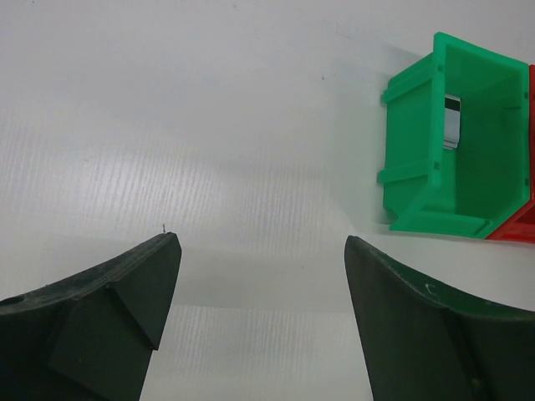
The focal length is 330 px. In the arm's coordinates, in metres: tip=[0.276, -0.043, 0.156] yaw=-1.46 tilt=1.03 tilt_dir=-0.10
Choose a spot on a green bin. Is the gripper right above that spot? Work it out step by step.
Green bin: pixel (463, 190)
Spot straight below the gripper: (213, 238)
Error right in the image ~ 0.277 m
Error up in the image ~ 0.057 m
Image right, in the arm's axes = (cos(yaw), sin(yaw)) = (cos(-1.46), sin(-1.46)) = (0.111, -0.994)
Image up, in the arm's axes = (-sin(yaw), cos(yaw)) = (0.994, 0.111)
Move = error right * image right + error up * image up = 0.277 * (0.111, -0.994) + 0.057 * (0.994, 0.111) = (0.087, -0.269) m
New position = tip + move = (0.276, -0.043) + (0.087, -0.269) = (0.363, -0.312) m
Length of the move = sqrt(0.087**2 + (-0.269)**2) = 0.283 m
Lined up (within 0.02 m)? 0.283 >= 0.02, so no
